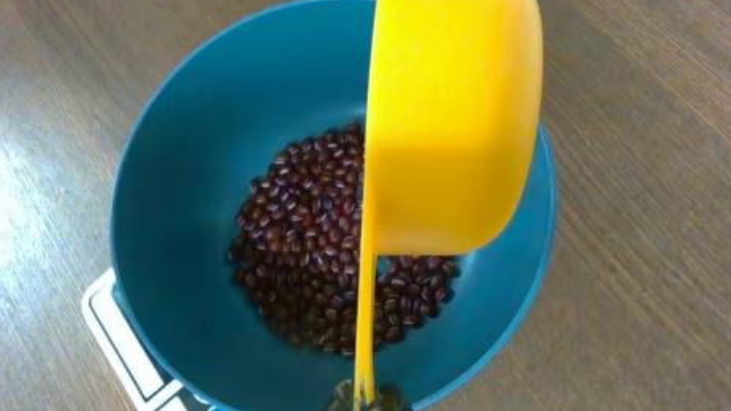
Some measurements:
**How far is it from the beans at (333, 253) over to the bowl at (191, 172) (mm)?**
76

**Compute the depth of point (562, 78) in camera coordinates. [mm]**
302

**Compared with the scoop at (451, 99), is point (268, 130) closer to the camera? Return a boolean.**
False

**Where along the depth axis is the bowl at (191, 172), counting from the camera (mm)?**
238

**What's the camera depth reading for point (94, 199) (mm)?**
321

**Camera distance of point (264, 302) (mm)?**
244

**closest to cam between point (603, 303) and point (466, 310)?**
point (466, 310)

